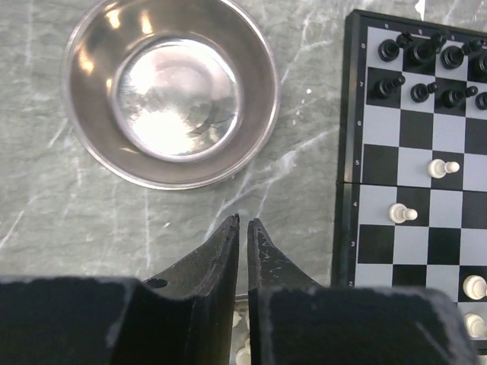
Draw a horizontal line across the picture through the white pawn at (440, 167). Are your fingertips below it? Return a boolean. True.
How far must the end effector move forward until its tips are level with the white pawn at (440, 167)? 10.1 centimeters forward.
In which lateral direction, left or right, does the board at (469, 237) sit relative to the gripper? Going by the photo, right.
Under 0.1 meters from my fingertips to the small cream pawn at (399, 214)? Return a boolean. false
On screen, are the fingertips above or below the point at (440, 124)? The fingertips appear below the point at (440, 124) in the photo.
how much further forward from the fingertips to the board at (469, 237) Around 6.3 centimeters forward.
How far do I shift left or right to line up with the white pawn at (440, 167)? Best guess: 15.5 centimeters right.
